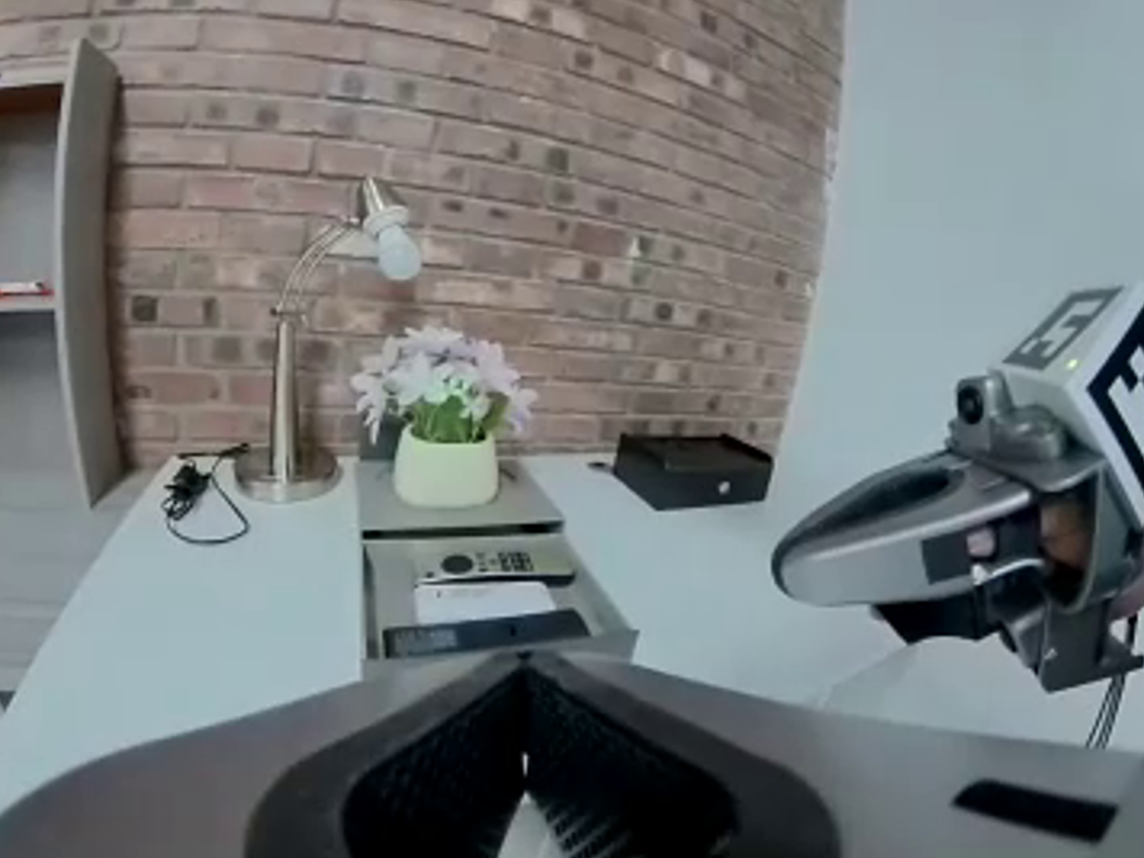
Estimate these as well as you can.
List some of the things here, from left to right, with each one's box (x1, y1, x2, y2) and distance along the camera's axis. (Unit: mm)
1. black power cable: [161, 443, 251, 546], 564 mm
2. silver desk lamp: [235, 177, 421, 501], 644 mm
3. potted flower plant: [350, 328, 537, 508], 488 mm
4. remote control: [382, 611, 588, 659], 424 mm
5. remote control: [418, 540, 575, 585], 504 mm

